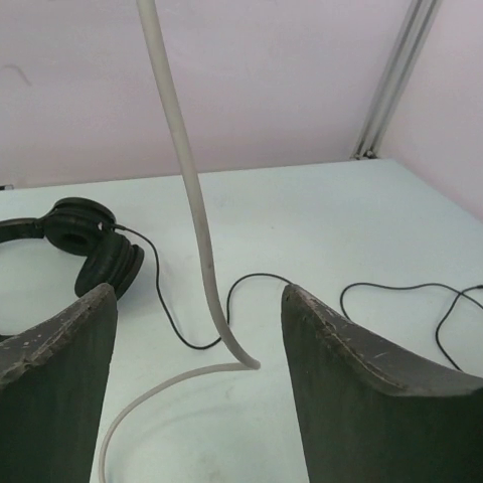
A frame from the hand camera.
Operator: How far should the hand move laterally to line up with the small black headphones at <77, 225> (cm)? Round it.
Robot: Left: 11 cm
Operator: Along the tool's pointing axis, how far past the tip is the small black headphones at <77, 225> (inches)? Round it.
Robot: Roughly 8 in
